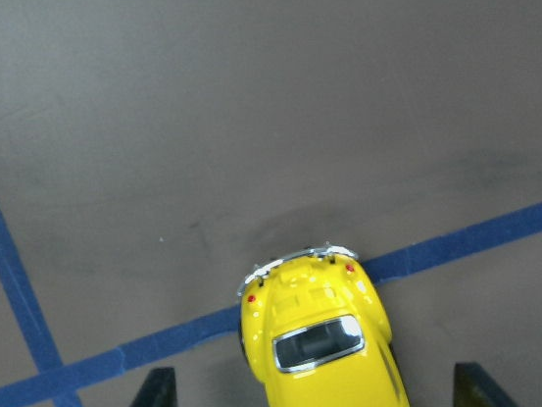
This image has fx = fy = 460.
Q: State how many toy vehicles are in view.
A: There is one toy vehicle in view.
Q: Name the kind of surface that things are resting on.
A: A smooth grey-brown surface with blue lines.
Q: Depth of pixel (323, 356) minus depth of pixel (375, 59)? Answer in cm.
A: -2.5 centimeters.
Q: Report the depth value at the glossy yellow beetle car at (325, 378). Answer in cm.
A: 12.7 centimeters.
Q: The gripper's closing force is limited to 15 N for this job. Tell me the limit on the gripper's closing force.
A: The closing force is limited to 15 N.
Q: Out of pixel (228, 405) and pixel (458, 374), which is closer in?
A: Pixel (458, 374).
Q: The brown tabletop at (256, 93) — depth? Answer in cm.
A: 15.6 centimeters.
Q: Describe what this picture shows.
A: A shiny yellow toy car sits across a blue line on a plain grey-brown surface, with dark gripper tips at the bottom edge.
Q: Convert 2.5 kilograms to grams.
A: 2.5 kilograms is 2,500 grams.
